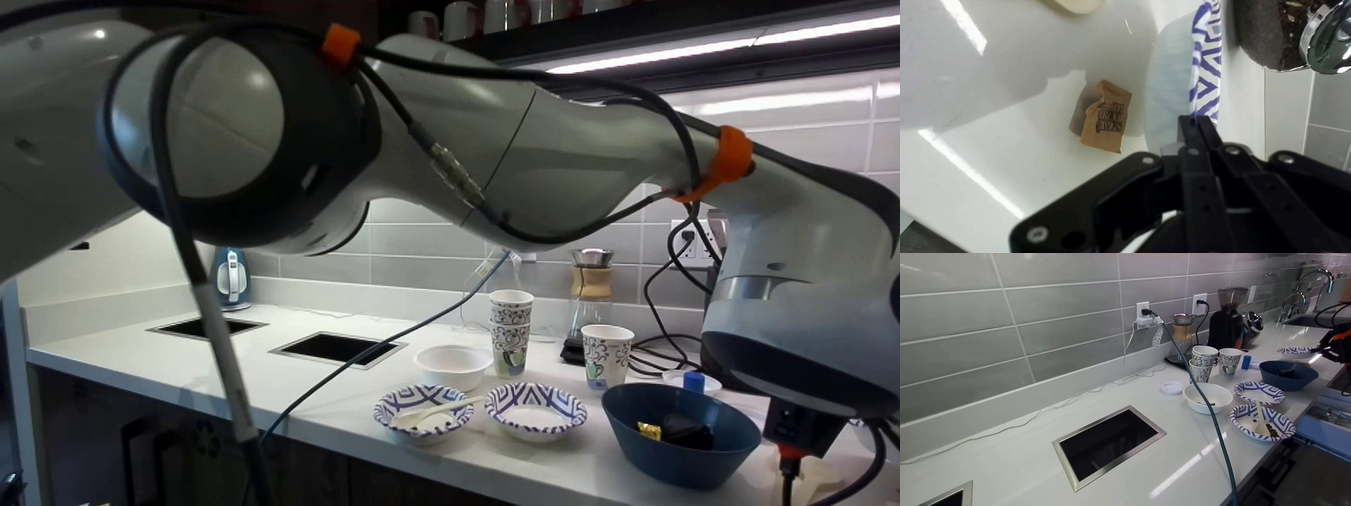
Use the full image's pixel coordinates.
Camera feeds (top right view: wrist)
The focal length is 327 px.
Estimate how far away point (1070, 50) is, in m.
0.201
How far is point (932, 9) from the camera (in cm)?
13.0
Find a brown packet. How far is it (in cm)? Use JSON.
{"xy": [1107, 121], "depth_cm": 22.7}
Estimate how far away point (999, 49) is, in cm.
15.9
